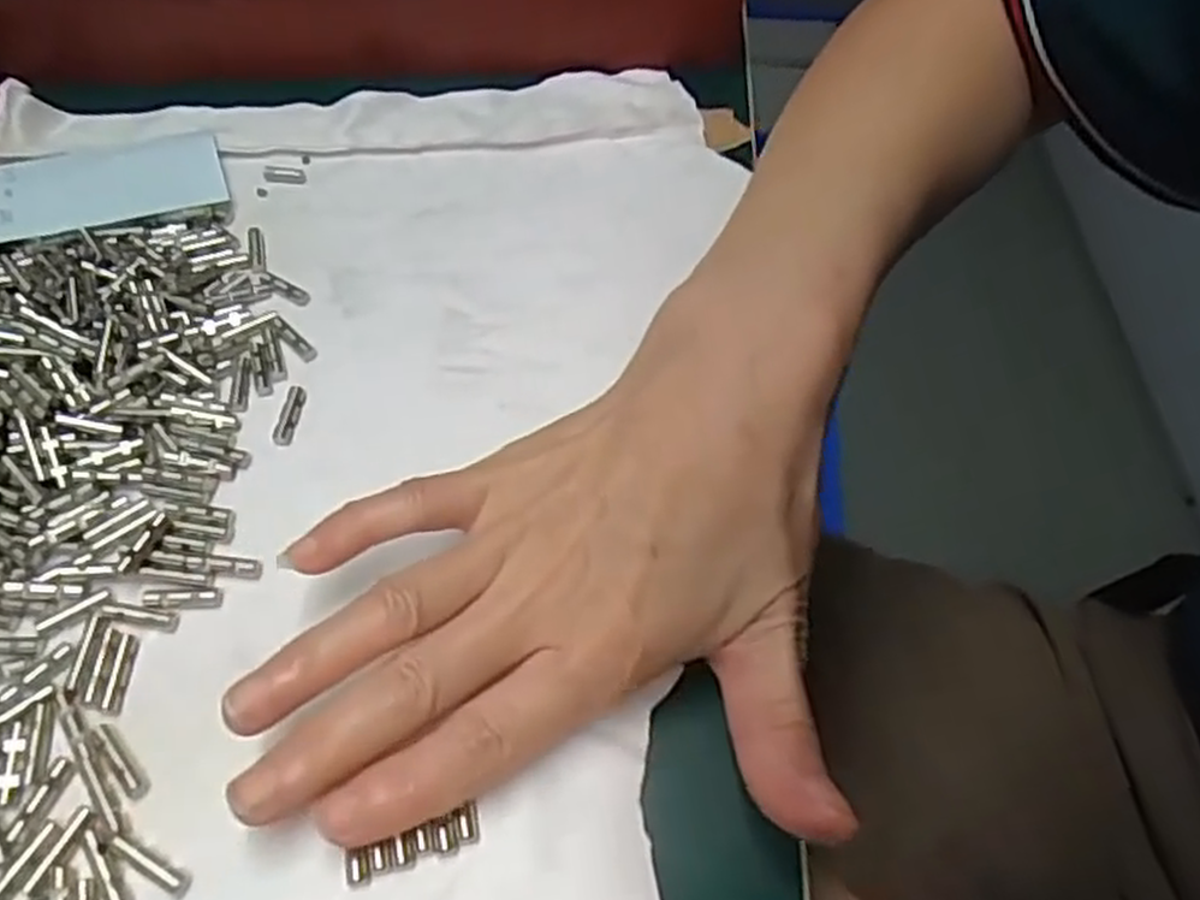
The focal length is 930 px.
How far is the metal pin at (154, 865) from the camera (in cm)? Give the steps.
Opposite edges: (111, 838), (186, 890)
Actual span ≈ 2.1 cm
Apparent span = √((186 − 111)² + (890 − 838)²) = 91 px
Distance = focal length × actual span / apparent span = 930 × 2.1 / 91 = 21.5 cm
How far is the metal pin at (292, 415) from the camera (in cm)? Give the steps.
Opposite edges: (301, 386), (278, 446)
Actual span ≈ 2.0 cm
Apparent span = √((301 − 278)² + (446 − 386)²) = 64 px
Distance = focal length × actual span / apparent span = 930 × 2.0 / 64 = 29.1 cm
